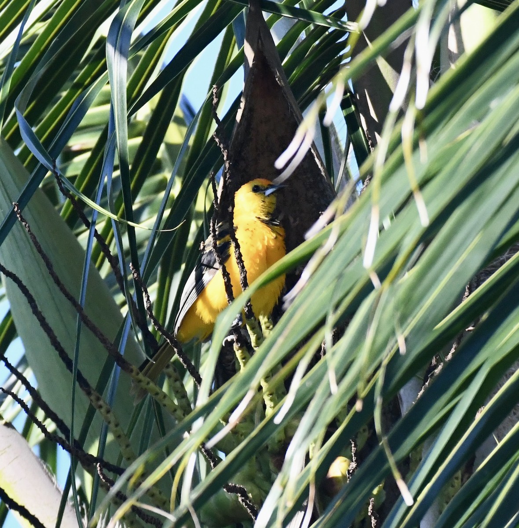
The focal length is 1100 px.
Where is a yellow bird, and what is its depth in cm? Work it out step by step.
Location: (210, 274)
Endpoints: (155, 377), (279, 185)
Size in pixels = √((279 - 155)² + (377 - 185)²) = 229 px
Actual size ≈ 18.0 cm
Distance = focal length · actual size / size in pixels = 1100 · 18.0 / 229 = 86.5 cm
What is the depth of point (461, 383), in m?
0.41
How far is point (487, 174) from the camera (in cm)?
39.5
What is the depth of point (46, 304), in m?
0.65
